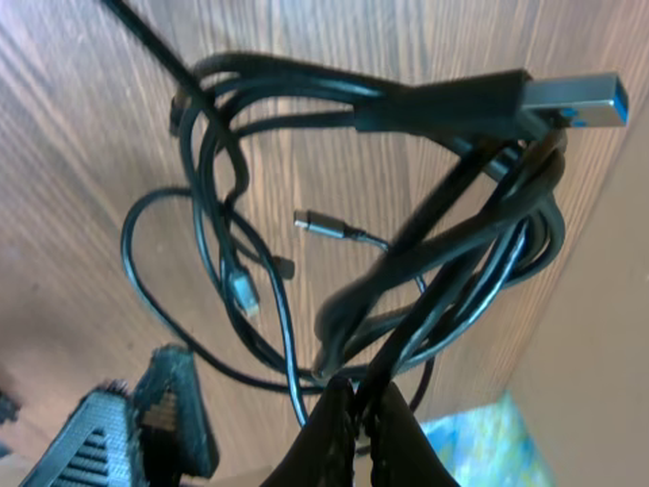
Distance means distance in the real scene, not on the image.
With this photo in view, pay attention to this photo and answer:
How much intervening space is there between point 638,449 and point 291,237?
536mm

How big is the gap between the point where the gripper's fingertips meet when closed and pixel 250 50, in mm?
303

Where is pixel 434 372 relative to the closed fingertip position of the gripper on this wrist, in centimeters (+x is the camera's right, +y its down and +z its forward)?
(18.8, 19.6, 66.9)

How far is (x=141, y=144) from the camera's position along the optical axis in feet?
1.209

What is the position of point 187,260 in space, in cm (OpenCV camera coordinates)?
(-13.9, 1.7, 46.5)

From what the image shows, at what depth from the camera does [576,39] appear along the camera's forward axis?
1.227 feet

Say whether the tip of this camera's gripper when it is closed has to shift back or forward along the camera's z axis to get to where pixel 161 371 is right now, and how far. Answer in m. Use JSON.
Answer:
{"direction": "forward", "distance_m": 0.156}

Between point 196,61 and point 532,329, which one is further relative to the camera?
point 532,329

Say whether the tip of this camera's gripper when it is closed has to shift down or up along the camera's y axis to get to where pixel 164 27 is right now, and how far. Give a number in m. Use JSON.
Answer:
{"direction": "up", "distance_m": 0.182}

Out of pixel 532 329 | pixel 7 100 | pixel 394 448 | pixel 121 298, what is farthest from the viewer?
pixel 532 329

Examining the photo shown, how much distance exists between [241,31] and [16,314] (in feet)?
1.196

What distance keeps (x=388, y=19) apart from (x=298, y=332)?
0.397 metres

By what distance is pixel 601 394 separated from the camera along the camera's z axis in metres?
0.595

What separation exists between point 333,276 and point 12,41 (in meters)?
0.353

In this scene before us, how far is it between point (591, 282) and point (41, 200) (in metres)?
0.636

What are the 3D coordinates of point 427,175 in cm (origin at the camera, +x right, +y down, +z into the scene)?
(10.8, -7.1, 44.9)

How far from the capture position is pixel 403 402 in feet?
0.256

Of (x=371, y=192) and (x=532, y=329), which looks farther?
(x=532, y=329)

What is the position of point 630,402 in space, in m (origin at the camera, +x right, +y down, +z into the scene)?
(0.404, 0.210, 0.537)

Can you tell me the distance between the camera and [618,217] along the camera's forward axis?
19.87 inches

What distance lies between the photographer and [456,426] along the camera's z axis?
0.923m

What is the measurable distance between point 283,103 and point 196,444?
25.7 cm

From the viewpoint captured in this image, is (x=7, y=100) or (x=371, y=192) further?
(x=371, y=192)

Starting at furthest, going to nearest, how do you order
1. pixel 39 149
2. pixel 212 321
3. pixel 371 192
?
1. pixel 212 321
2. pixel 371 192
3. pixel 39 149

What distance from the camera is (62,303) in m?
0.472

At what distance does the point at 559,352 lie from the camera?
677mm

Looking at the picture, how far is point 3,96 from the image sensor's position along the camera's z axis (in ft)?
1.070
